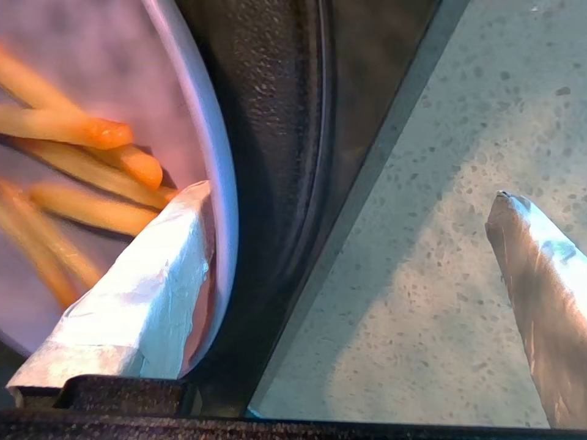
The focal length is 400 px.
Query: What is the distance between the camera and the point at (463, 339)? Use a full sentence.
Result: The range from the camera to the point at (463, 339) is 17.4 cm.
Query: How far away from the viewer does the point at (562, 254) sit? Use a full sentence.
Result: The z-distance from the camera to the point at (562, 254) is 8.7 cm.
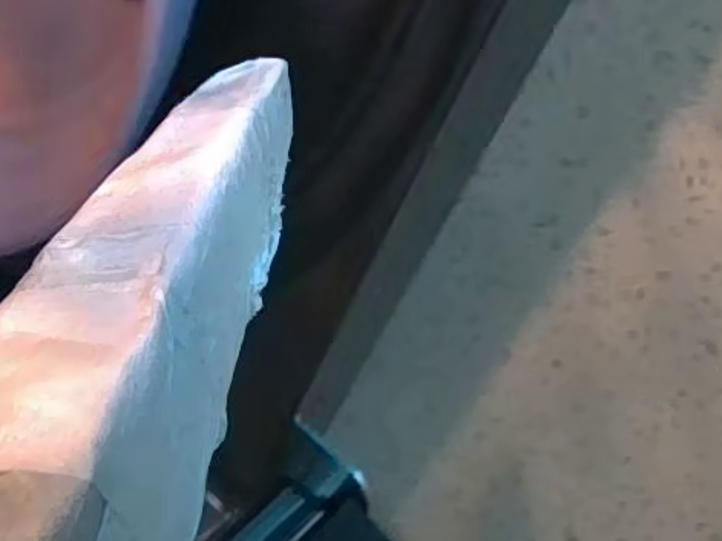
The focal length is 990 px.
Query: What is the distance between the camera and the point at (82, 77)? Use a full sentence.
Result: The range from the camera to the point at (82, 77) is 19.1 cm.
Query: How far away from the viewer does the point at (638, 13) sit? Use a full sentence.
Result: The z-distance from the camera to the point at (638, 13) is 18.6 cm.
